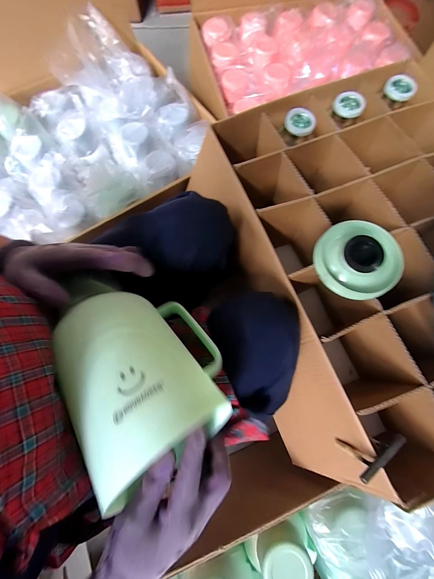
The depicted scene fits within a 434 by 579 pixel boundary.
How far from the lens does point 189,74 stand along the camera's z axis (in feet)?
3.824

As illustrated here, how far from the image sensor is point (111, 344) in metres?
0.226

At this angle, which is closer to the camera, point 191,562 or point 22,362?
point 22,362

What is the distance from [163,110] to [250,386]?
2.440ft

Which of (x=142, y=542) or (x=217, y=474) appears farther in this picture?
(x=217, y=474)

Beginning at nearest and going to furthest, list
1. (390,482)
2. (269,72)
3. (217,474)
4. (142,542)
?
(142,542), (217,474), (390,482), (269,72)

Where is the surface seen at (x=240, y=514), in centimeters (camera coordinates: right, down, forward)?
(4.2, 40.8, 44.6)

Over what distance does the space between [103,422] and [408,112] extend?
0.745 meters

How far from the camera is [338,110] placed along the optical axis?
514 mm

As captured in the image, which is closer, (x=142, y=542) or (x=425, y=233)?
(x=142, y=542)

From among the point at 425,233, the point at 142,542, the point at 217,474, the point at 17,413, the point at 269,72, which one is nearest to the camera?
the point at 17,413

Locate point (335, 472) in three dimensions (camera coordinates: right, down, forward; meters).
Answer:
(0.194, 0.299, 0.402)

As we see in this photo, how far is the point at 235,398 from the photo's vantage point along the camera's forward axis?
0.306m

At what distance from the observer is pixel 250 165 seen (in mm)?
471

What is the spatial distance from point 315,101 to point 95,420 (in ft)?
2.191

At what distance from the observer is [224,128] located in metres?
0.520

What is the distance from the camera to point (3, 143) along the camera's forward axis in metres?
0.680

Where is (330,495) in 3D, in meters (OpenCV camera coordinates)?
(0.201, 0.364, 0.435)

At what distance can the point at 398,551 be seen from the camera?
391 millimetres

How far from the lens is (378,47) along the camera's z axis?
80.6 centimetres

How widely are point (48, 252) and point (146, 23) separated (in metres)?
1.470

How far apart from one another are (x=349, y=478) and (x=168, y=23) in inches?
67.95

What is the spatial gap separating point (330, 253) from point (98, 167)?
0.546m
